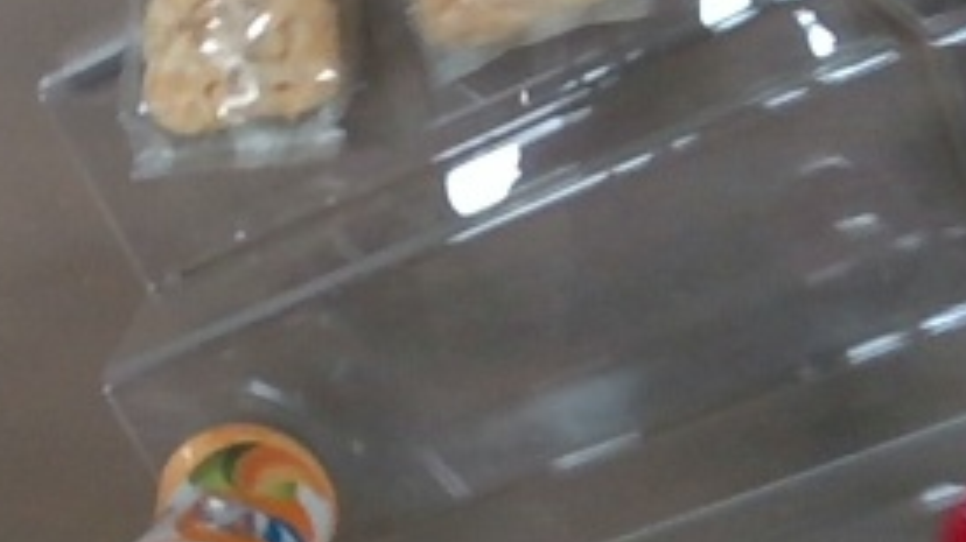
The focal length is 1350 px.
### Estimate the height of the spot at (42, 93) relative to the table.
Around 0.0 centimetres

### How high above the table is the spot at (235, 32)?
Around 5.1 centimetres

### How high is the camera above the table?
Around 42.9 centimetres

